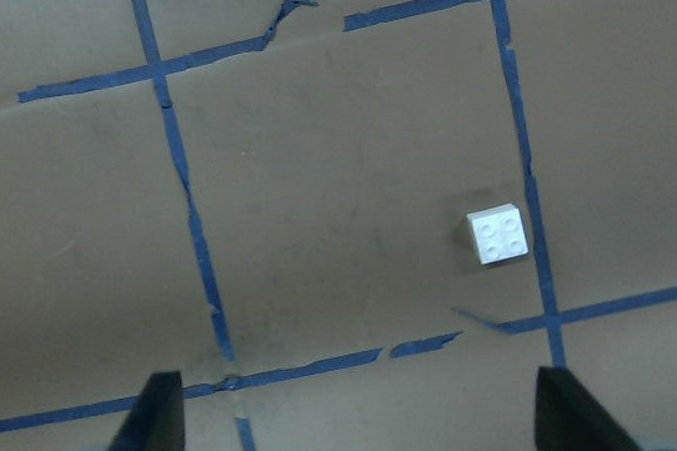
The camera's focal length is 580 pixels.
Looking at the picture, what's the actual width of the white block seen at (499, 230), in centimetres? 3.3 cm
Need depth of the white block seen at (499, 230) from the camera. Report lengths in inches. 15.2 in
